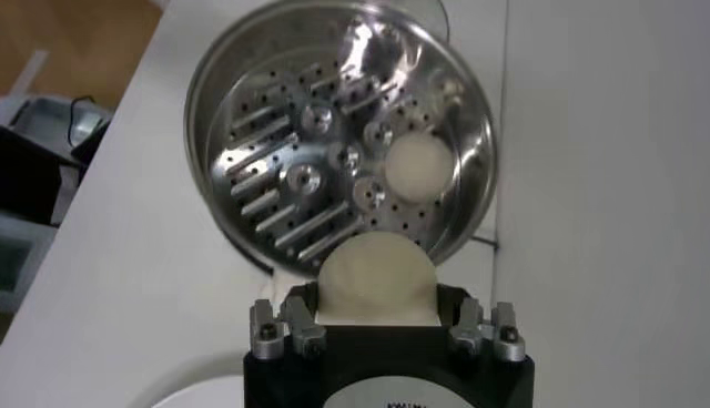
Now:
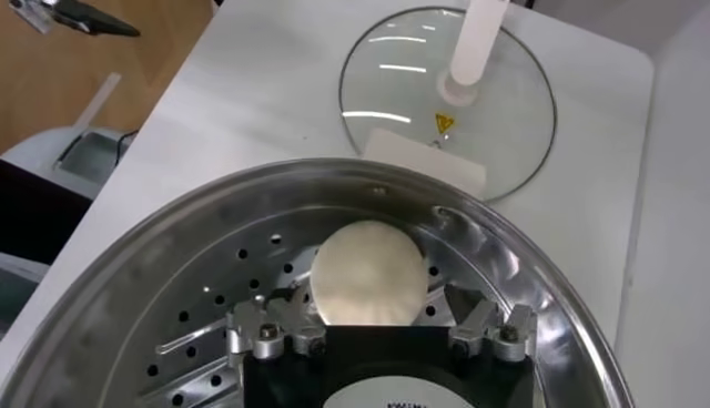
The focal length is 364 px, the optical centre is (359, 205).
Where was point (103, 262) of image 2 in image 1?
[219, 40]
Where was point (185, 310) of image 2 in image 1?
[244, 104]
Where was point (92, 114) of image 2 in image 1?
[26, 86]
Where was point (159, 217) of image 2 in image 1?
[243, 19]
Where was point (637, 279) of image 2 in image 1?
[508, 116]
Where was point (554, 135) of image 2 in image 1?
[448, 33]
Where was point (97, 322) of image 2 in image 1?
[212, 82]
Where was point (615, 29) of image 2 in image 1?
out of view
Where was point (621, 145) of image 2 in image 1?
[492, 39]
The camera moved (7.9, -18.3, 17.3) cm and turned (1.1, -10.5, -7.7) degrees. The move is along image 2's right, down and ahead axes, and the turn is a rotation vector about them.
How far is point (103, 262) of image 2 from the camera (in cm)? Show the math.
In image 1: (219, 40)
Lens distortion: small
Without the rotation = (219, 40) rotated by (-1.1, 10.5, 7.7) degrees = (313, 44)
Parallax in y = 44 - 262 = -218 px
Pixels from centre = 44 - 205 = -161 px
Depth = (focal length × move down - pixels from centre × move ahead) / parallax = (364 × (-18.3) - (-161) × 17.3) / (-218) = (-6661.2 - (-2785.3)) / (-218) = -3875.9 / (-218) = 17.8 cm
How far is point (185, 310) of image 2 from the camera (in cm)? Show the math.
In image 1: (244, 104)
Lens distortion: small
Without the rotation = (244, 104) rotated by (-1.1, 10.5, 7.7) degrees = (328, 105)
Parallax in y = 105 - 310 = -205 px
Pixels from centre = 105 - 205 = -100 px
Depth = (focal length × move down - pixels from centre × move ahead) / parallax = (364 × (-18.3) - (-100) × 17.3) / (-205) = (-6661.2 - (-1730)) / (-205) = -4931.2 / (-205) = 24.1 cm
